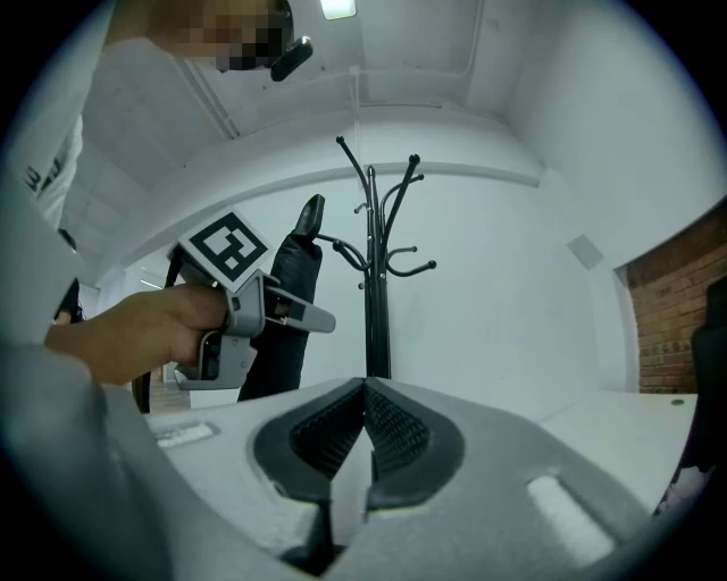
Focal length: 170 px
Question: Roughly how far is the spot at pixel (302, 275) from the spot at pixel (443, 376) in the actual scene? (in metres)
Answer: 0.646 meters

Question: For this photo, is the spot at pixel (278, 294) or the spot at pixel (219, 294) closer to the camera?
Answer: The spot at pixel (219, 294)

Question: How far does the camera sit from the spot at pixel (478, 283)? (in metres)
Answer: 0.692 meters

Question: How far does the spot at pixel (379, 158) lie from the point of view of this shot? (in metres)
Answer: 0.949 meters

